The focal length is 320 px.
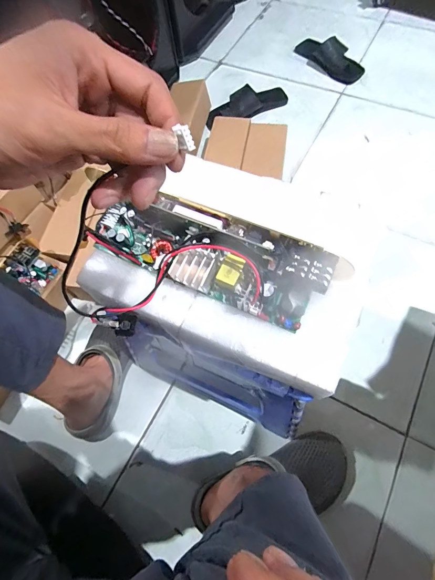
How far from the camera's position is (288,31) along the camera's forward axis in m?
1.029

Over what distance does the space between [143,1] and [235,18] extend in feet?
1.538

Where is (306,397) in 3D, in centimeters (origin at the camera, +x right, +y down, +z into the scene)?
(9.4, 11.3, 33.7)

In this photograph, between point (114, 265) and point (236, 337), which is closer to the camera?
point (236, 337)

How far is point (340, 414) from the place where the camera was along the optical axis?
0.570 m

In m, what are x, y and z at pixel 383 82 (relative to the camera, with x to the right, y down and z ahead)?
(0.483, -0.604, 0.926)

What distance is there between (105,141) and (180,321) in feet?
0.655

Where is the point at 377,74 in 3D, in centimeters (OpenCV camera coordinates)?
(46.9, -62.9, 93.2)

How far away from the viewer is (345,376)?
1.884 ft

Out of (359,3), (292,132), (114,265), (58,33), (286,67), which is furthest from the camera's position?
(359,3)

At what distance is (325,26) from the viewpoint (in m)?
1.009

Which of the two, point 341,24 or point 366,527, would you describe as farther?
point 341,24

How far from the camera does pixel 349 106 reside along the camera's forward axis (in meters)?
0.872

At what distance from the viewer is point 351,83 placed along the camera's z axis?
0.919 metres

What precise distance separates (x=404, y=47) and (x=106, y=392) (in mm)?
1261

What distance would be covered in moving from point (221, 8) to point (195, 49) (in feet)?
0.565

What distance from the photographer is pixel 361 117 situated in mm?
847

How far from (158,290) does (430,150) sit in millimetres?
816

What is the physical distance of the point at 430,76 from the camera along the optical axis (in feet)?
3.011

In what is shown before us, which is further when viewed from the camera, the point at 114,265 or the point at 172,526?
the point at 172,526

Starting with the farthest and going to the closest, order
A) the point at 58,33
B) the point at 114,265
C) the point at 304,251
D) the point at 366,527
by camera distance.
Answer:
the point at 366,527 → the point at 114,265 → the point at 304,251 → the point at 58,33

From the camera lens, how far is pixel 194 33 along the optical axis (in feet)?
3.161

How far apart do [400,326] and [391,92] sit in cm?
71.8
